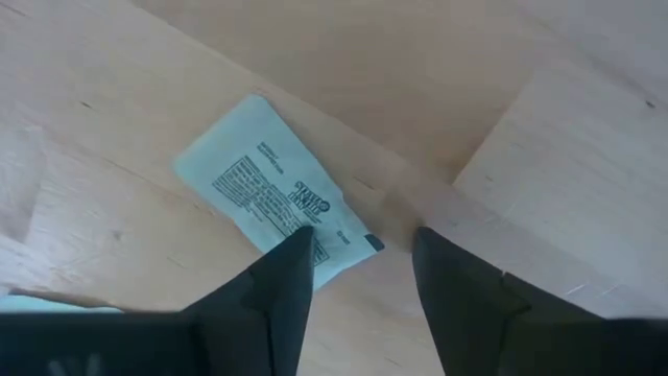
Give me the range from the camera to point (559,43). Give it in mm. 76mm
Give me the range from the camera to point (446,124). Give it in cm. 8.5cm
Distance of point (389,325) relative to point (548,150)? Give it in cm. 6.9cm
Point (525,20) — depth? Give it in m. 0.075m
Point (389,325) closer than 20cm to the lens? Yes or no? yes
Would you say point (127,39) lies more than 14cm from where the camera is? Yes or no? no
